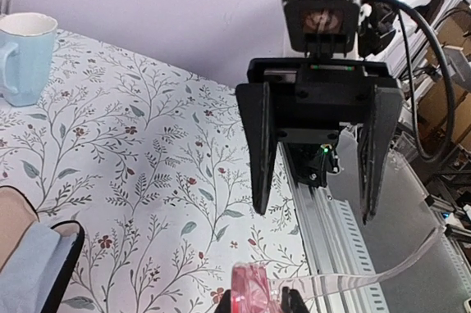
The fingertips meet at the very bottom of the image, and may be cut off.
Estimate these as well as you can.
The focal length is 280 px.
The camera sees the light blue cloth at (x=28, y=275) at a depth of 15.4 centimetres.
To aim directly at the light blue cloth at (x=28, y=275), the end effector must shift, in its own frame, down.
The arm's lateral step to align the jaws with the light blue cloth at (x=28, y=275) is 18.2 centimetres to the left.
